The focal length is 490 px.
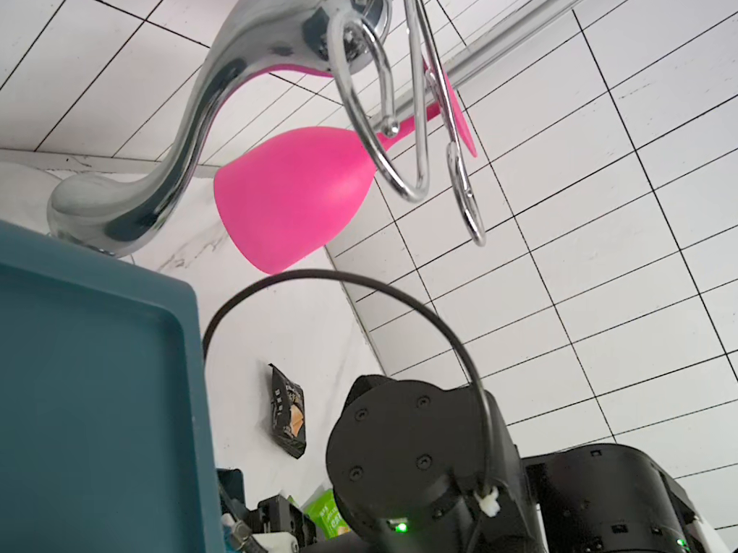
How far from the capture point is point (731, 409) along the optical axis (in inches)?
26.67

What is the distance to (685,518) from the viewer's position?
0.763ft

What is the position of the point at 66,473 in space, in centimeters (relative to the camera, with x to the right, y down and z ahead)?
(-6.2, 3.8, 9.1)

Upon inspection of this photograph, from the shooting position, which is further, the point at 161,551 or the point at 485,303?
the point at 485,303

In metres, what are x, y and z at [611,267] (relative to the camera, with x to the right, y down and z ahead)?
(0.330, -0.006, 0.698)

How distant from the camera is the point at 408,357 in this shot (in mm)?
799

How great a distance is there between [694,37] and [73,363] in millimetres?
757

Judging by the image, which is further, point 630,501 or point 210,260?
point 210,260

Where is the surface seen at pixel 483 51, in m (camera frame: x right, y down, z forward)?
(0.152, -0.281, 0.708)

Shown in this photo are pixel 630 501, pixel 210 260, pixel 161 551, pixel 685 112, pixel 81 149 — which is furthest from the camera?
pixel 685 112

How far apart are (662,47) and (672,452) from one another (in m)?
0.505

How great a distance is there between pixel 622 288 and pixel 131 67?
63.9 cm

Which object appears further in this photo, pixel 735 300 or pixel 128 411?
pixel 735 300

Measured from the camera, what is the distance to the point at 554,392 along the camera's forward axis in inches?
29.07

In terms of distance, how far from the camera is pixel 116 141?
1.536 feet

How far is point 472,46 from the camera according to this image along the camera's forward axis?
0.713 meters

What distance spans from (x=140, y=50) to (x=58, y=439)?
14.62 inches

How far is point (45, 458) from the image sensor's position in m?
0.090

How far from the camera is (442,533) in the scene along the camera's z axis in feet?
0.586

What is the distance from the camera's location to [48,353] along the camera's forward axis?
99 mm

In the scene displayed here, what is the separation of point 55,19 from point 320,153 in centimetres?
18.9

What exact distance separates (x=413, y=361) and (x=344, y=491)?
626 millimetres

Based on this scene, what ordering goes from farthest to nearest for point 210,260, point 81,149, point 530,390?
point 530,390 → point 210,260 → point 81,149
